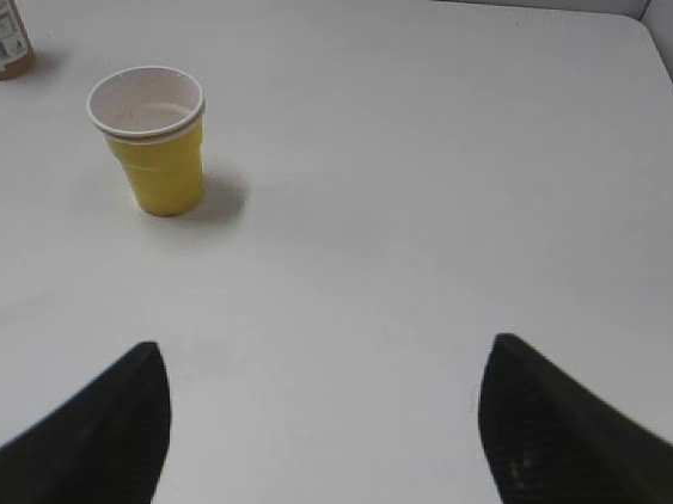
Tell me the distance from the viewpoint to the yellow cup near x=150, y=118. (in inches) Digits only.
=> 16.1
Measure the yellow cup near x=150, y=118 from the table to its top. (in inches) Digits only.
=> 3.3
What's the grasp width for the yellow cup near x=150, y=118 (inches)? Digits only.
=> 2.2
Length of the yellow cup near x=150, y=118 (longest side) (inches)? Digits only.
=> 3.8
